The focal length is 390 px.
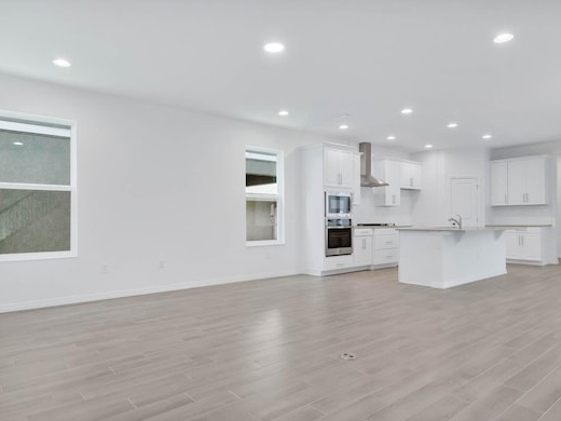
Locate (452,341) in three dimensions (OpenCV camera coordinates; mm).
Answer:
(1484, 1132, 3331)

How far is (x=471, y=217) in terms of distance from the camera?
373 inches

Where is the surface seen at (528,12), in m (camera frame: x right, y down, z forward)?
(2.01, -1.60, 3.18)

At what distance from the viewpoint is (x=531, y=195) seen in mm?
8948

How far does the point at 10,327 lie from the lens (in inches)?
150

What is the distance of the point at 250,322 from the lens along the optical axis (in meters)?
3.98

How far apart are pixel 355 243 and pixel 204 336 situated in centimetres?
479

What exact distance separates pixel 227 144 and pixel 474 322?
4447 mm

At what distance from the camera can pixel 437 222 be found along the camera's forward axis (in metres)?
9.67

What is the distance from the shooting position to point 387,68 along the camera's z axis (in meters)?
4.36

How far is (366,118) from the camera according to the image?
6.56 metres

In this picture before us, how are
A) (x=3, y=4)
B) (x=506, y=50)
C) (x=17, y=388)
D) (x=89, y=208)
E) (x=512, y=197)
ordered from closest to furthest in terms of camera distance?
(x=17, y=388) → (x=3, y=4) → (x=506, y=50) → (x=89, y=208) → (x=512, y=197)

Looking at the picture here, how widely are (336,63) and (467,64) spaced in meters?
1.43

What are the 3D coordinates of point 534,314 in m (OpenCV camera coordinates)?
(2.78, 1.14, 4.24)

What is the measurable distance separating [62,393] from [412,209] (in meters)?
9.17

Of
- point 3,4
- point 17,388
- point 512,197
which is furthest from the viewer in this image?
point 512,197

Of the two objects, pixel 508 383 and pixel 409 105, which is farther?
pixel 409 105

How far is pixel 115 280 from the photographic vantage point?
17.2 ft

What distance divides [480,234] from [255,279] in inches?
159

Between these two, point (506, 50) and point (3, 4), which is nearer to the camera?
point (3, 4)

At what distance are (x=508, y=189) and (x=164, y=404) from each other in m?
9.51

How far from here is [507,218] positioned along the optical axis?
9.61m

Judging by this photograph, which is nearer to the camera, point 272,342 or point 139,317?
point 272,342
